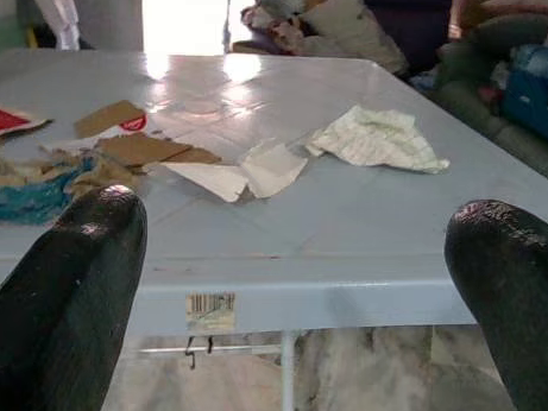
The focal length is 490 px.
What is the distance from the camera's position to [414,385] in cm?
117.3

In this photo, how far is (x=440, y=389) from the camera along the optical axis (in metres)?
1.169

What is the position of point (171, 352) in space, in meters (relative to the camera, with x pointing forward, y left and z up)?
(1.172, 0.244, -0.348)

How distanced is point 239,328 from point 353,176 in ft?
0.739

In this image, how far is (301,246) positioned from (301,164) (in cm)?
13.9

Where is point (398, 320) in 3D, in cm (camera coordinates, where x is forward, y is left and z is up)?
(33.8, -8.5, -7.8)

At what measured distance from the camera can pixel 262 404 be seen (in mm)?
1096

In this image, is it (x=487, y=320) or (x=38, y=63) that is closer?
(x=487, y=320)

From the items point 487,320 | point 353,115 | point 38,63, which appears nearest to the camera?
point 487,320

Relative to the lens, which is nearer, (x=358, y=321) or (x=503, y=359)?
(x=503, y=359)

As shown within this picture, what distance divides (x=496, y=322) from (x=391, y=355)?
123.4cm

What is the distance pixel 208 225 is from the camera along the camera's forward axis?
0.377 meters

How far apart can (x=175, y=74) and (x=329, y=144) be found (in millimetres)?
416

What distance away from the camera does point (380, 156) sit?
49.2cm

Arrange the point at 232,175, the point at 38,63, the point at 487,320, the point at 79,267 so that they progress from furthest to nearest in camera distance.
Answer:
the point at 38,63, the point at 232,175, the point at 487,320, the point at 79,267

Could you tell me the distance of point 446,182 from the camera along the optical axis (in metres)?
0.495

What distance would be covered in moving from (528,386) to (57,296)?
0.072 metres

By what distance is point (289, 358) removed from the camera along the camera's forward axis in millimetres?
851

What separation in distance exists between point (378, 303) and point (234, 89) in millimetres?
500

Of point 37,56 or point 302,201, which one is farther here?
point 37,56

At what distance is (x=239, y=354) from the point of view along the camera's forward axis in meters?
1.201

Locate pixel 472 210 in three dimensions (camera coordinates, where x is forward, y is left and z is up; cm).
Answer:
(9.9, -4.0, -0.1)

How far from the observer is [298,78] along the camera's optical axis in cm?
84.5
